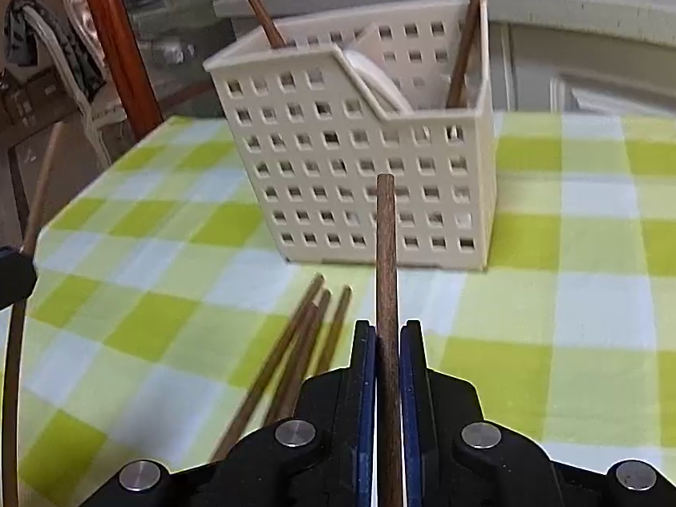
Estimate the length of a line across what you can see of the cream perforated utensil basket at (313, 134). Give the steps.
True size ~ 16.0 cm
Edges: (344, 11), (360, 261)
Size in pixels = sqrt((360 - 344)**2 + (261 - 11)**2) = 251 px
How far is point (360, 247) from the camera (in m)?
0.309
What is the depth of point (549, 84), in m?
0.591
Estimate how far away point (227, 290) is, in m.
0.325
